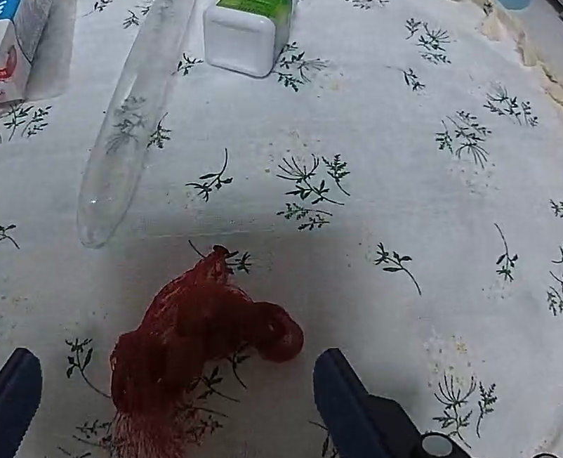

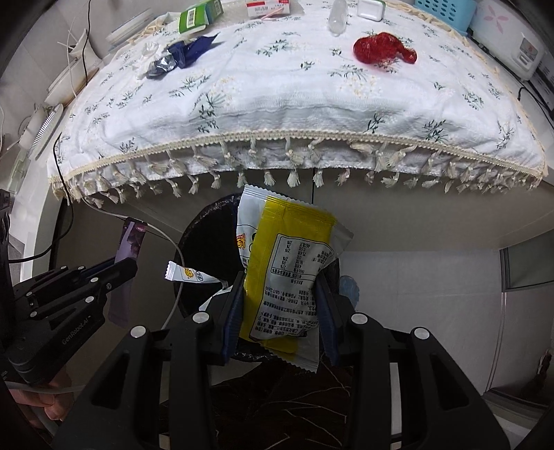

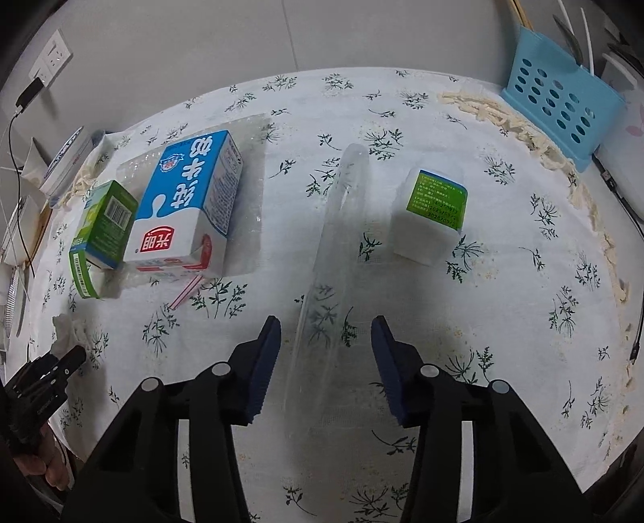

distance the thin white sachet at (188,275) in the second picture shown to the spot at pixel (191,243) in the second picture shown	23.6 cm
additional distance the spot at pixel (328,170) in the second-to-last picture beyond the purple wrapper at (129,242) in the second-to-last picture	7.9 cm
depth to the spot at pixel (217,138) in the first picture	21.8 cm
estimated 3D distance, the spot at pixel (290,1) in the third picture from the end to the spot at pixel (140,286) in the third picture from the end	17.7 cm
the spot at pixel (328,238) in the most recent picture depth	16.9 cm
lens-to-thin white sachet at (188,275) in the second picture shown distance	14.6 cm
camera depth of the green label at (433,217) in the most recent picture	12.1 cm
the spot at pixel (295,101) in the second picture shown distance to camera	14.5 cm
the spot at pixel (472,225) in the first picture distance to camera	21.1 cm
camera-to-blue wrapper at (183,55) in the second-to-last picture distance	16.3 cm
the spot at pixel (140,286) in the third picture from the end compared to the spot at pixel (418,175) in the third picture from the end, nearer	The spot at pixel (140,286) in the third picture from the end
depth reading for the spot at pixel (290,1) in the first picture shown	22.6 cm
